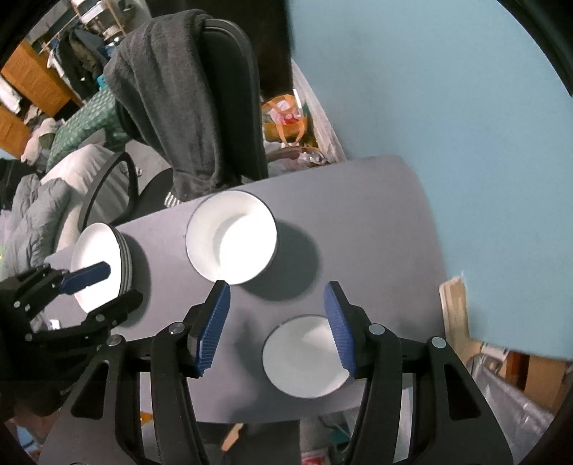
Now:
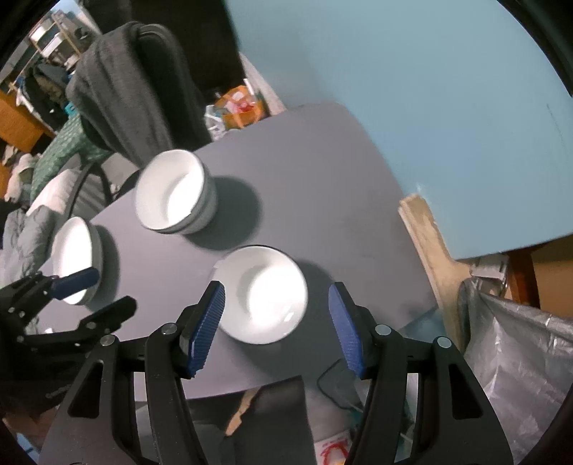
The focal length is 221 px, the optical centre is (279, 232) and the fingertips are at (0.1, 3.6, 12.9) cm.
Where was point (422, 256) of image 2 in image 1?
[447, 332]
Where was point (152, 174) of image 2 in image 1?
[208, 209]
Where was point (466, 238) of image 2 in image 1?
[489, 324]
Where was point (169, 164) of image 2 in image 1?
[230, 202]
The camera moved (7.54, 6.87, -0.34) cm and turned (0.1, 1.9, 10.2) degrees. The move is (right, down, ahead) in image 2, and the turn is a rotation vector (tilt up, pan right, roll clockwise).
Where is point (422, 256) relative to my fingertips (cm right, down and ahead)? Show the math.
Same point in image 1: (447, 332)
Lens distortion: too large to triangulate
Depth by eye ≈ 23.6 cm
Right of the camera ≈ 18.1 cm
Down from the camera ≈ 3.0 cm
From the fingertips = (right, down, depth) − fingertips = (18.1, 3.0, 23.6) − (0.1, 3.6, 12.9) = (18.0, -0.6, 10.7) cm
Is that point where the fingertips would close? no
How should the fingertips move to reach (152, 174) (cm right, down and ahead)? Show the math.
Same point in image 1: (208, 209)
Lens distortion: too large to triangulate
Depth by eye ≈ 25.8 cm
Right of the camera ≈ -17.3 cm
Down from the camera ≈ -7.9 cm
From the fingertips = (right, down, depth) − fingertips = (-17.3, -7.9, 25.8) − (0.1, 3.6, 12.9) = (-17.4, -11.5, 12.9) cm
Is that point where the fingertips would close? no
